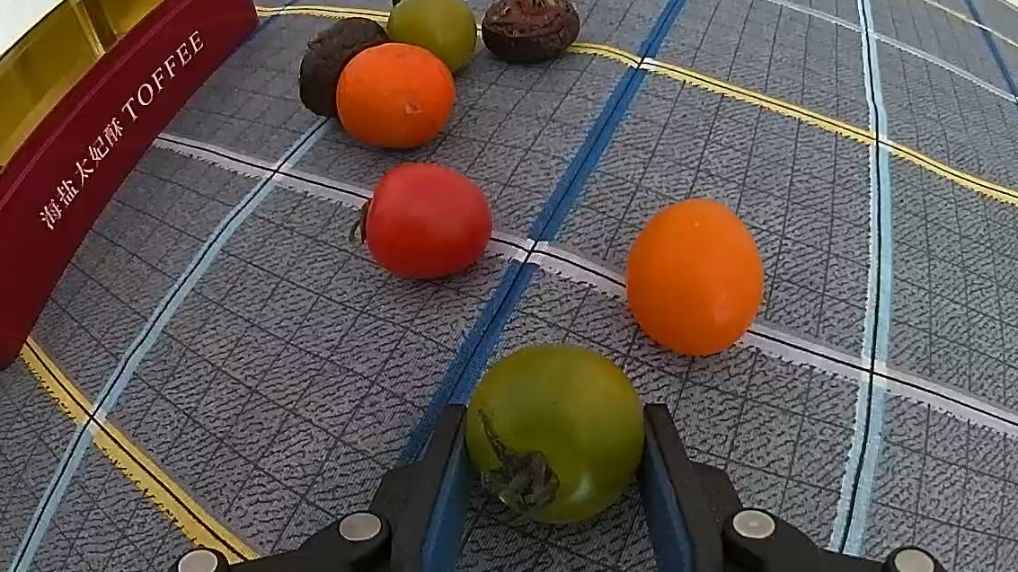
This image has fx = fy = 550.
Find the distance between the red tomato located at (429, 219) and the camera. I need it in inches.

Its depth is about 5.4 in.

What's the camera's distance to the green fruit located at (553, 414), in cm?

9.8 cm, roughly.

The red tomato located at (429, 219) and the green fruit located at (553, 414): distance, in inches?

The distance is about 2.5 in.

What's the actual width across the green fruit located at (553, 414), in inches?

Looks like 1.3 in.

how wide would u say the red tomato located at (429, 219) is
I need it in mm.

33 mm or so.

